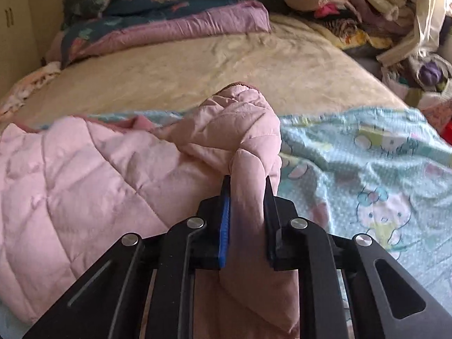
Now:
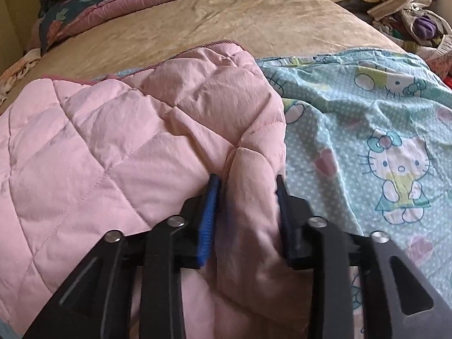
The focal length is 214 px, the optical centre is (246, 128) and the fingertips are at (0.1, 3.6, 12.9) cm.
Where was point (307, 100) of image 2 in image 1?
[311, 159]
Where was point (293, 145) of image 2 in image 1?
[296, 196]
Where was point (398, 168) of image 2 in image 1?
[382, 219]
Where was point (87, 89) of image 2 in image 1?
[120, 137]
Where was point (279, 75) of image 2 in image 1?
[289, 135]
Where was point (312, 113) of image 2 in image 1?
[313, 172]
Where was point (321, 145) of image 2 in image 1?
[318, 198]
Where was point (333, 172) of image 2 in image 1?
[325, 221]
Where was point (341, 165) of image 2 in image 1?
[333, 216]
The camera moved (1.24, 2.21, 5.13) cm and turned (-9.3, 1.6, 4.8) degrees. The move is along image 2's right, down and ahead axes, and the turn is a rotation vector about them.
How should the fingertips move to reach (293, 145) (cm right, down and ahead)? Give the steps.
In image 1: (296, 196)
Lens distortion: too large to triangulate
Estimated depth ≈ 21.0 cm
Right of the camera = (x - centre x) × depth / focal length = (293 - 246) × 21.0 / 214 = 4.6 cm
Down from the camera = (y - centre y) × depth / focal length = (145 - 128) × 21.0 / 214 = 1.7 cm
From the fingertips = (right, down, depth) - fingertips = (4.6, 1.7, 21.0) - (0.1, 3.6, 12.9) = (4.5, -1.9, 8.1) cm
If I closed now, would that point be between the fingertips? no
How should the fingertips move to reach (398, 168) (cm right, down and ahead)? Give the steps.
In image 1: (382, 219)
Lens distortion: too large to triangulate
Estimated depth ≈ 17.8 cm
Right of the camera ≈ 15.8 cm
Down from the camera ≈ 4.1 cm
From the fingertips = (right, down, depth) - fingertips = (15.8, 4.1, 17.8) - (0.1, 3.6, 12.9) = (15.7, 0.5, 4.9) cm
If I closed now, would that point be between the fingertips? no
